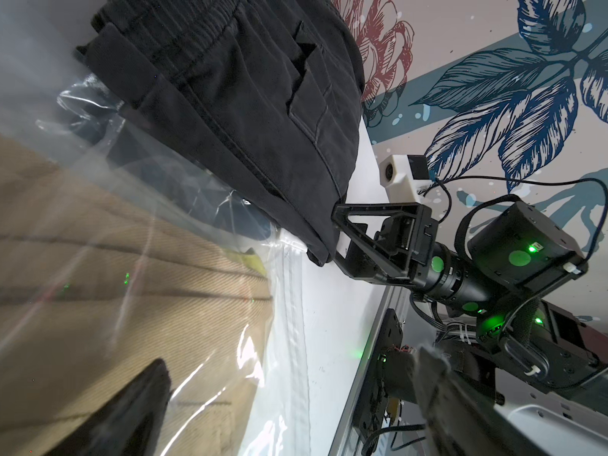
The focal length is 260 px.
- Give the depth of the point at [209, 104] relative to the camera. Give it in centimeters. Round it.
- 15 cm from the camera.
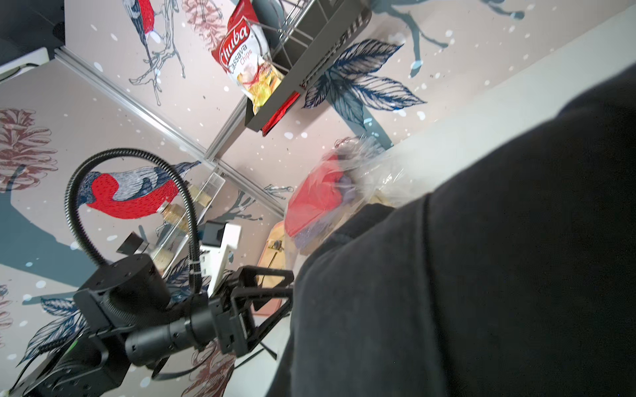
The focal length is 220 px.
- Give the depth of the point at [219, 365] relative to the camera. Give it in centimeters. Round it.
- 75 cm from the camera.
